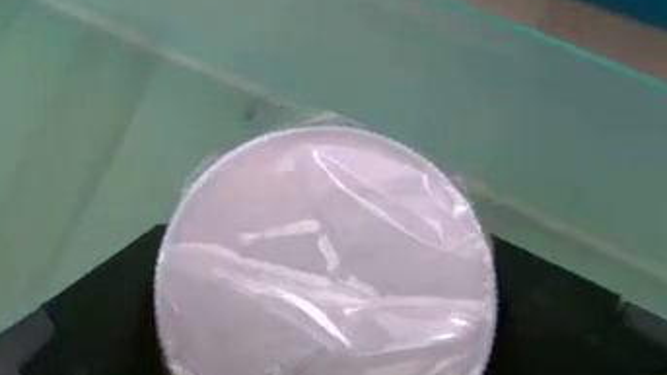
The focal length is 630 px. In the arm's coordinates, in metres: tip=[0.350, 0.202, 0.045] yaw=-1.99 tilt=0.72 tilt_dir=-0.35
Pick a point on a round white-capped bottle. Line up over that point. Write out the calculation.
Round white-capped bottle: pixel (325, 302)
Going straight down, the gripper lands at: (322, 253)
Error right in the image ≈ 0.000 m
Error up in the image ≈ -0.012 m
Image right, in the arm's axes = (cos(yaw), sin(yaw)) = (cos(-1.99), sin(-1.99)) = (-0.407, -0.913)
Image up, in the arm's axes = (-sin(yaw), cos(yaw)) = (0.913, -0.407)
Move = error right · image right + error up · image up = 0.000 · (-0.407, -0.913) + (-0.012) · (0.913, -0.407) = (-0.011, 0.005) m
Target = tip + move = (0.350, 0.202) + (-0.011, 0.005) = (0.339, 0.207) m
Length of the move = √((-0.011)² + 0.005²) = 0.012 m
Lined up to begin with (within 0.02 m)? 0.012 < 0.02, so yes
